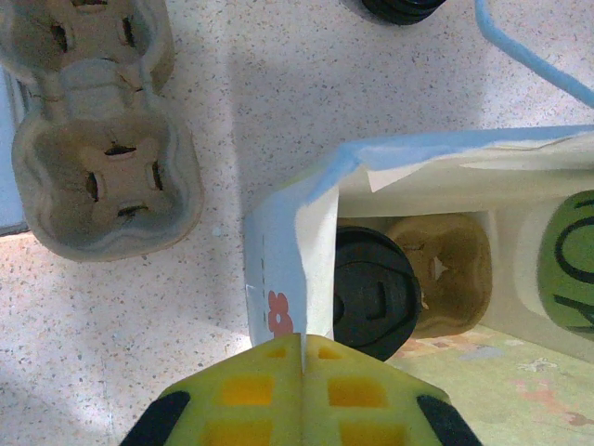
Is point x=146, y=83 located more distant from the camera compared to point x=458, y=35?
No
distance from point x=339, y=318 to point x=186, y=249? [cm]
16.4
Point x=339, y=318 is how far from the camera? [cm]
20.4
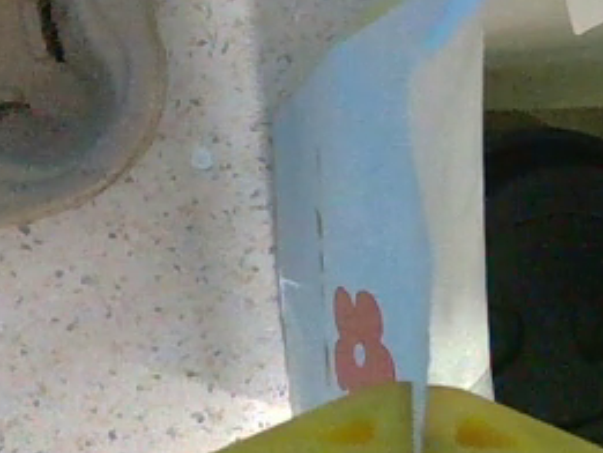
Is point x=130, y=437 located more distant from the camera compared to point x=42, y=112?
Yes
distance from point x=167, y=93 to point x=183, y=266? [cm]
6.1
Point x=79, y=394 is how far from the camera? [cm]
32.8
